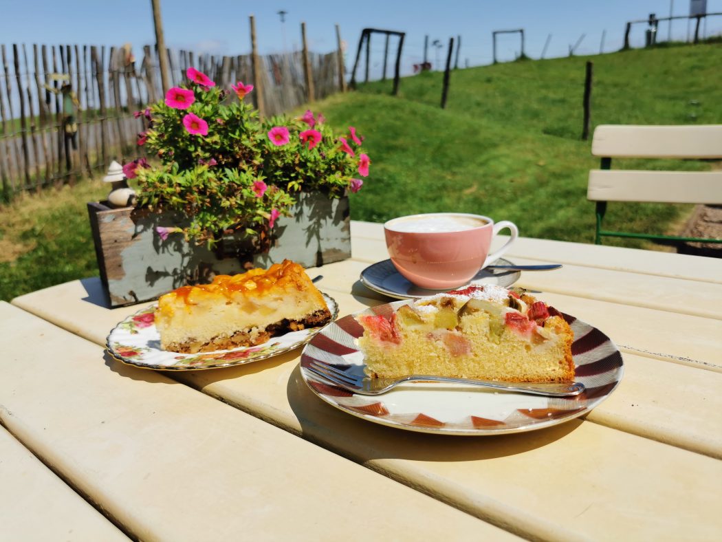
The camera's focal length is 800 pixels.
The estimate for the length of the pink coffee cup is 10.6 cm.
The width across the slice of cheesecake at (239, 309) works out to 5.0 cm.
In the comparison of the slice of cheesecake at (239, 309) and the metal fork, the larger is the metal fork.
Comparing the metal fork and the pink coffee cup, the smaller distance from the camera belongs to the metal fork.
Ranking the slice of cheesecake at (239, 309) and the wooden planter box by depth, the farther comes out as the wooden planter box.
